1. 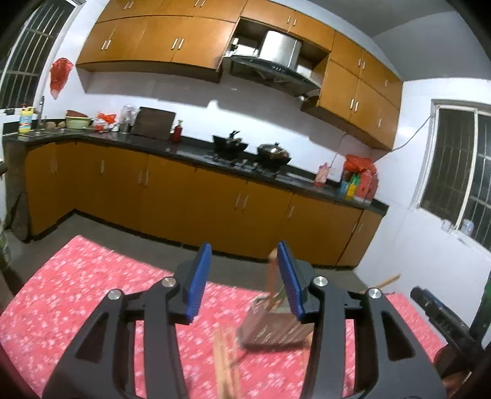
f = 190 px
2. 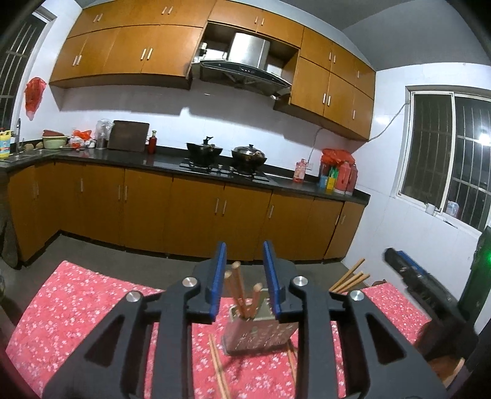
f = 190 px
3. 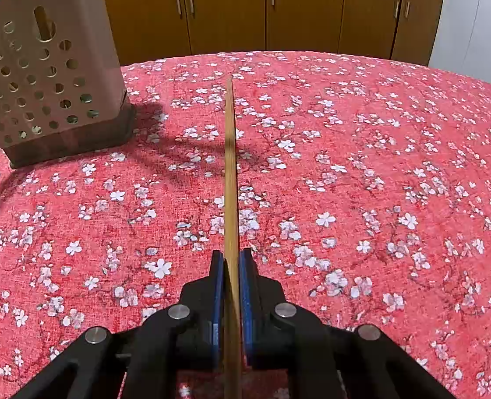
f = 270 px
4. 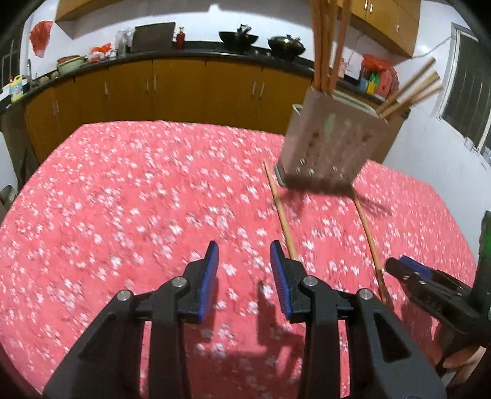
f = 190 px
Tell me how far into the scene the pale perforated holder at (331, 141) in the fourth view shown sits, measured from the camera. 21 centimetres
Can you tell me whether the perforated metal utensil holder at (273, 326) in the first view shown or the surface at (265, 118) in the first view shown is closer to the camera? the perforated metal utensil holder at (273, 326) in the first view shown
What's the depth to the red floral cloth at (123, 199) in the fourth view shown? 20 centimetres
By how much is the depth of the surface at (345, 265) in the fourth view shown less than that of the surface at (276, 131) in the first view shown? 162 centimetres
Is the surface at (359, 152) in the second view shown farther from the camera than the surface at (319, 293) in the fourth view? yep
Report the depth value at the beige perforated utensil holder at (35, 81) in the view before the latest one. 13 centimetres
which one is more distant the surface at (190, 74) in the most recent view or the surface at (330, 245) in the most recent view the surface at (190, 74) in the most recent view
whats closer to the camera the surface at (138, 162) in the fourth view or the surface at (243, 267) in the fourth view the surface at (243, 267) in the fourth view
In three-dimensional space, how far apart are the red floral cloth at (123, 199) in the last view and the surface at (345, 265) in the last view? 28 centimetres
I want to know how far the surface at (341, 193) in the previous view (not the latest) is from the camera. 16 centimetres
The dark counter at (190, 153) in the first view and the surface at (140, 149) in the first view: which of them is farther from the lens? the dark counter at (190, 153) in the first view
